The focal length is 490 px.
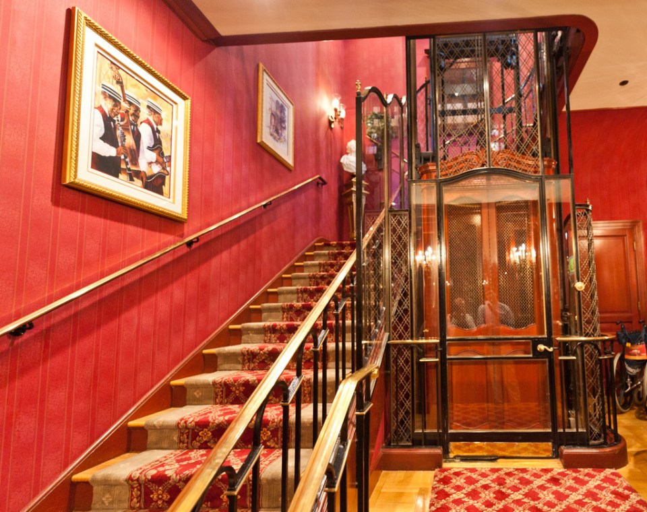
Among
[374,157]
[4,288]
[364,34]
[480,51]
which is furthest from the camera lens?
[374,157]

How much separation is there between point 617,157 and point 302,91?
3967 mm

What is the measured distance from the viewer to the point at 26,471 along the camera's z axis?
2057 mm

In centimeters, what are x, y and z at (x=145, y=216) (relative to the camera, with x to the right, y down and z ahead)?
(-108, -24, 297)

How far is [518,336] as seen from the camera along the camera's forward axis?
405 centimetres

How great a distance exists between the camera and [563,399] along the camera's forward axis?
3.90 meters

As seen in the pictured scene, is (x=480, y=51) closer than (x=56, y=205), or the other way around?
(x=56, y=205)

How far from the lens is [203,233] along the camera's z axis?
339 centimetres

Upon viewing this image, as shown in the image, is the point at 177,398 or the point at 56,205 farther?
the point at 177,398

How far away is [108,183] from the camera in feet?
8.59

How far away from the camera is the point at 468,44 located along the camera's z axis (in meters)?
4.53

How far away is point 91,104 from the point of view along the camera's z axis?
251cm

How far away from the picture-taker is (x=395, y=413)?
3.84 meters

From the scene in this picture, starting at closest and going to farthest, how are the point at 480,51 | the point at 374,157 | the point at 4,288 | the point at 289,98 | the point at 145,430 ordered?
the point at 4,288
the point at 145,430
the point at 480,51
the point at 289,98
the point at 374,157

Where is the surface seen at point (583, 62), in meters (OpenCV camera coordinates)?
(2.27, -1.69, 4.25)

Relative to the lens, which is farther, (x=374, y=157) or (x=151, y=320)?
(x=374, y=157)

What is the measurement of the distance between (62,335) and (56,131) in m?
0.97

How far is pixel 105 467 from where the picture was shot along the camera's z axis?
7.73ft

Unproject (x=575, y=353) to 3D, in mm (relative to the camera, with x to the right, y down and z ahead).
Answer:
(1978, 763, 3822)

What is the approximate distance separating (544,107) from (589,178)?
6.68 feet

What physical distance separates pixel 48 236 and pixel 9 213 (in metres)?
0.22

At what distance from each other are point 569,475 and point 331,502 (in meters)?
2.74

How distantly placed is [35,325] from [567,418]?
3.78 meters
